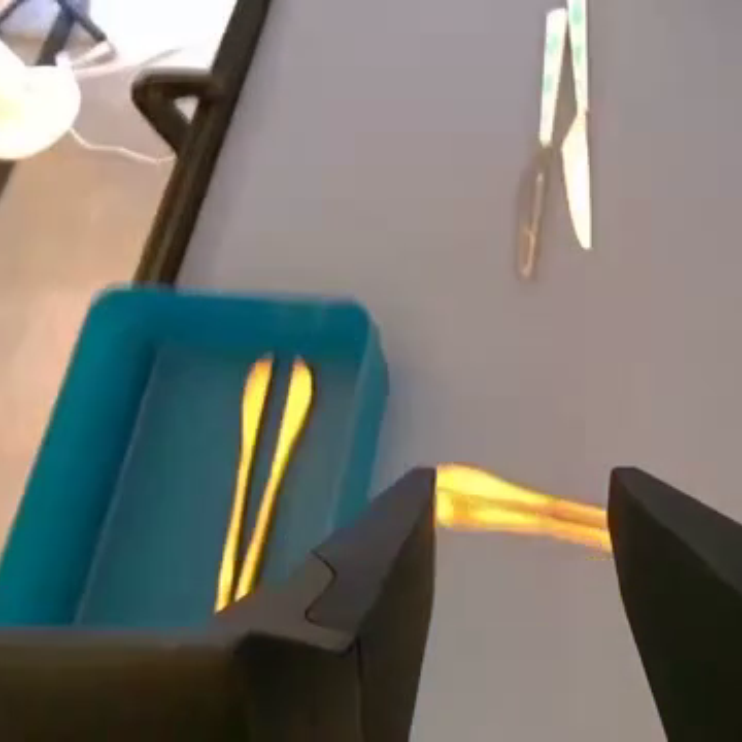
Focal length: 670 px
The forward offset of the lone brown utensil @ (514, 508) from the gripper's fingertips along the gripper's pointing direction is two hundred forty-six millimetres.
